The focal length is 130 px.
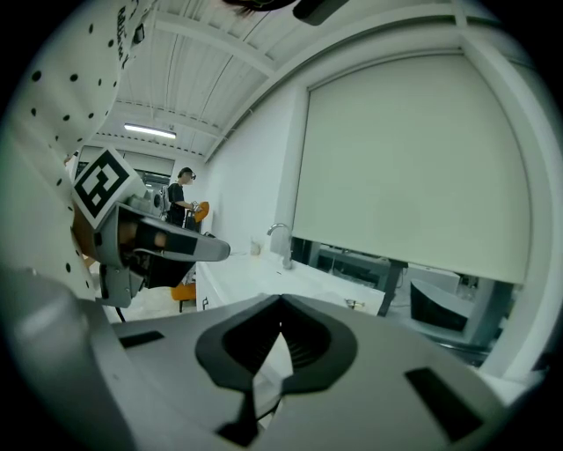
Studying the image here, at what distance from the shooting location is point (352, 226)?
72.2cm

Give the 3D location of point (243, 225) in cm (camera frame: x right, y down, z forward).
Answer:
(-40.7, -0.2, 132.6)

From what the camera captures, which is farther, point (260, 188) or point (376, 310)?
point (260, 188)

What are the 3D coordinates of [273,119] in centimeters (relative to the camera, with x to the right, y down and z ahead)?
(-10.4, -113.2, 118.3)

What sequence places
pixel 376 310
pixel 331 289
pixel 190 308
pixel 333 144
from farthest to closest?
1. pixel 190 308
2. pixel 333 144
3. pixel 331 289
4. pixel 376 310

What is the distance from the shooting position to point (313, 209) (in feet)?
3.078

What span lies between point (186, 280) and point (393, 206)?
61.90 inches

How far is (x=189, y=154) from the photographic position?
11.446ft

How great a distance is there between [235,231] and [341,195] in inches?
45.46

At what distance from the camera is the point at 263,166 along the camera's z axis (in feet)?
3.875

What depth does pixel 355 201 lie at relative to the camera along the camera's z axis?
717 millimetres

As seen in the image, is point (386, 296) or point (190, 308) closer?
point (386, 296)

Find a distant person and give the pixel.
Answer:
(182, 200)

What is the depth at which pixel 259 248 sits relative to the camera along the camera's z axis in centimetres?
100.1

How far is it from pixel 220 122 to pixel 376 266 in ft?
12.228

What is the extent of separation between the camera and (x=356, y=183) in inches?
28.25

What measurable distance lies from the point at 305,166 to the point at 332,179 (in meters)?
0.296

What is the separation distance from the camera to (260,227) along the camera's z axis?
42.85 inches
